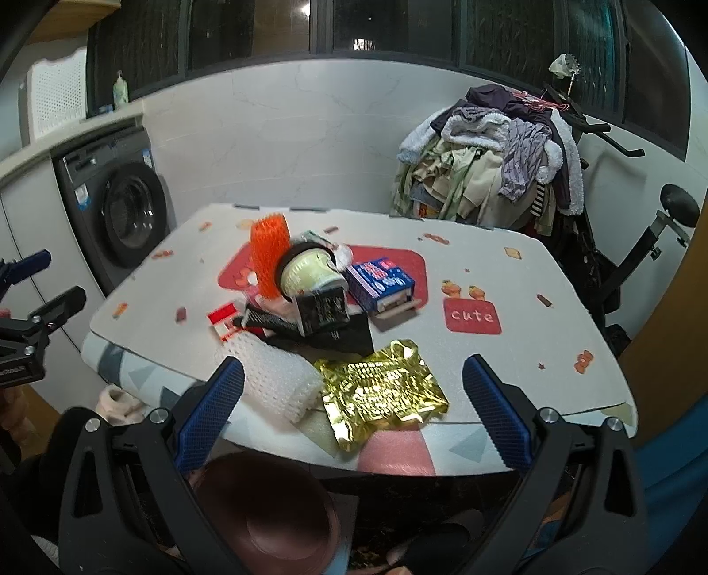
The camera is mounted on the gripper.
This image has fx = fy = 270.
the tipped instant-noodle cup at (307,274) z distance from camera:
13 in.
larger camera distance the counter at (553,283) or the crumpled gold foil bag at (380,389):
The counter.
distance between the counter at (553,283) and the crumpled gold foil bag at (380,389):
18 in.
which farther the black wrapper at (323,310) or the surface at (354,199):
The surface at (354,199).
